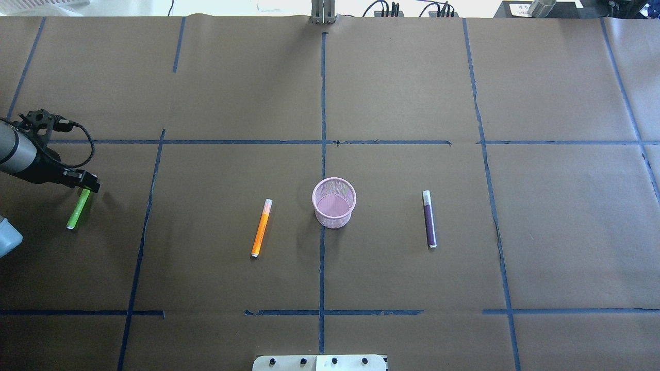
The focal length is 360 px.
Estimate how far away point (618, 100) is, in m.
0.949
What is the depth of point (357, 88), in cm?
95.6
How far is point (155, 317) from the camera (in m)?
0.752
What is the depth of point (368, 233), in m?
0.818
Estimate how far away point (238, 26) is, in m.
1.026
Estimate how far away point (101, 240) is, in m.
0.807
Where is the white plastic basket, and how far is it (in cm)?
(20, 4), 112.9 cm
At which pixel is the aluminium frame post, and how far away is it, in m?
(323, 11), 0.989 m
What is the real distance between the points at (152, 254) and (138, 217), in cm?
9.7
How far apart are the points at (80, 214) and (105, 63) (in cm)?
42.7
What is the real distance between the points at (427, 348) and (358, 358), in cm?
14.3
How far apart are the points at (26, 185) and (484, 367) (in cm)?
109.8
